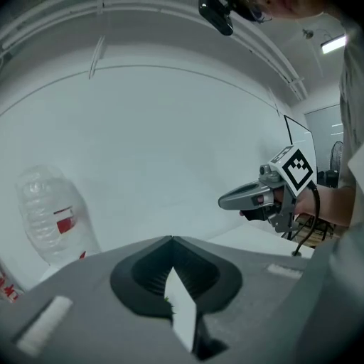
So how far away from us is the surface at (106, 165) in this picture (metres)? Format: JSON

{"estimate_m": 0.508}

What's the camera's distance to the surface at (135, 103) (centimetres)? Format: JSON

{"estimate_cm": 55.6}

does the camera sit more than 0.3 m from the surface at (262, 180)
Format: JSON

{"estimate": false}

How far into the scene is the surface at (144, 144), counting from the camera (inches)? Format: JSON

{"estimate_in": 23.1}

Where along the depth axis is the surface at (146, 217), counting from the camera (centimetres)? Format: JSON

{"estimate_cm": 59.6}

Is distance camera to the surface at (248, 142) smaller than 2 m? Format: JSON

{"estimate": true}

